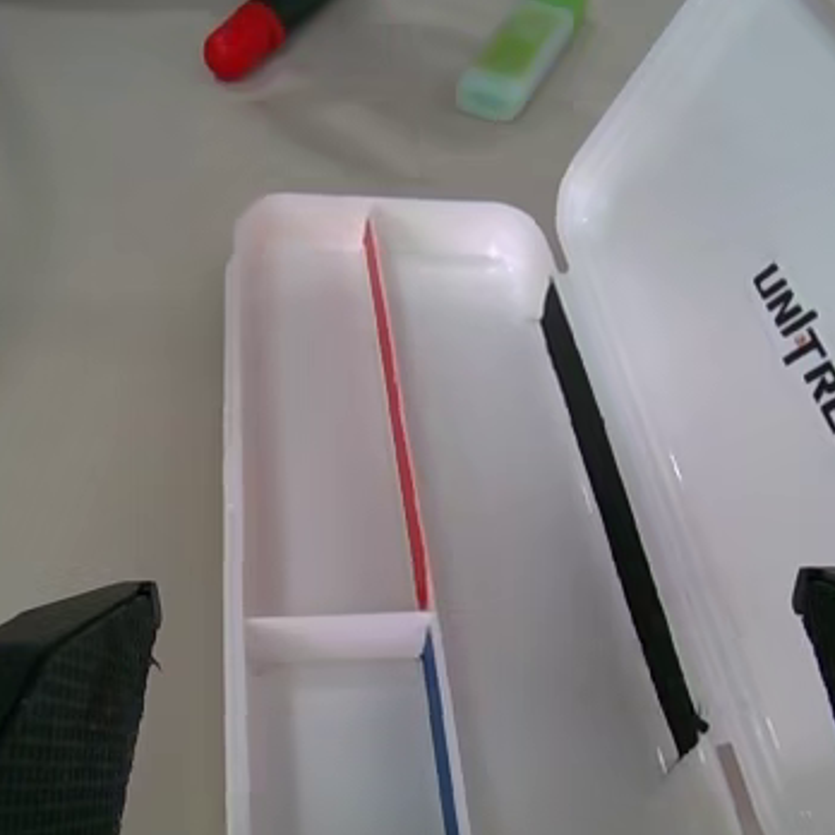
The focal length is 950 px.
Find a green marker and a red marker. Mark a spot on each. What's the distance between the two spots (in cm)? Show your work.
Green marker: pixel (541, 25), depth ~ 36.0 cm
Red marker: pixel (253, 32), depth ~ 32.8 cm
Difference across the image ~ 10.6 cm
Depth difference = 36.0 - 32.8 = 3.2 cm
Total distance = sqrt(difference across the image**2 + depth difference**2) = sqrt(10.6**2 + 3.2**2) = 11.1 cm
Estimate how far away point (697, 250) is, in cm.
21.4
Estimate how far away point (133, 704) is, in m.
0.094
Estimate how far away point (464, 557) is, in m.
0.212
